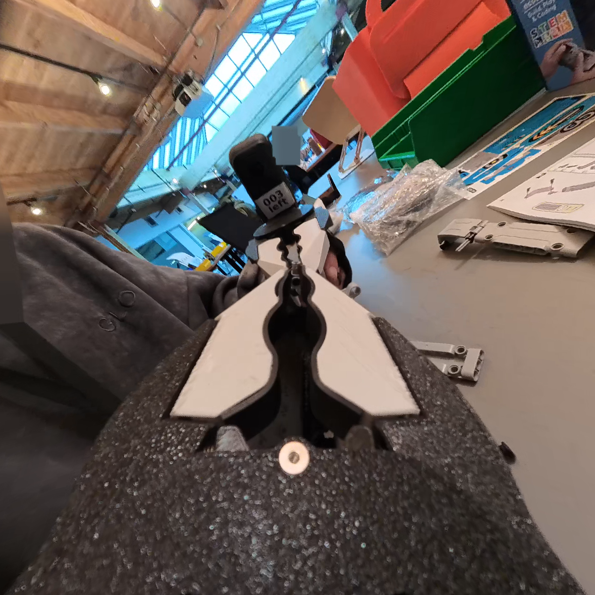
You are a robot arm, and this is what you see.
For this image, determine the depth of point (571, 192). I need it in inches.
8.2in
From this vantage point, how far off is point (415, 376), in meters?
0.073m
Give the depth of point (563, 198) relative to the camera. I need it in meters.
0.207m
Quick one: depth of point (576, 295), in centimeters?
16.0cm
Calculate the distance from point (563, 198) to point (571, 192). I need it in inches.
0.3in
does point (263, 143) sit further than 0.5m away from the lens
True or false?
False
